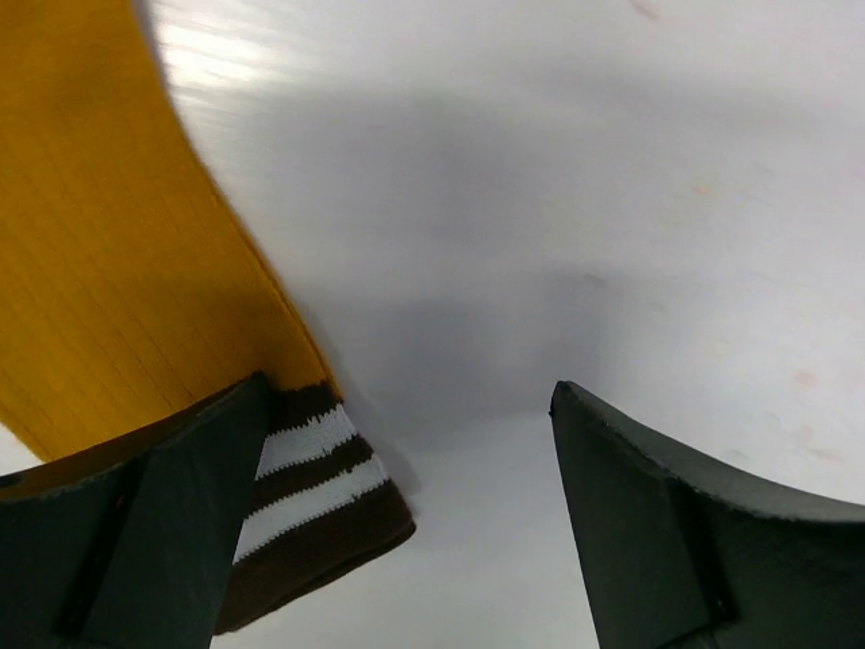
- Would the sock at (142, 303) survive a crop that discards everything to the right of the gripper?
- Yes
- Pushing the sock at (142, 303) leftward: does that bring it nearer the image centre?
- No
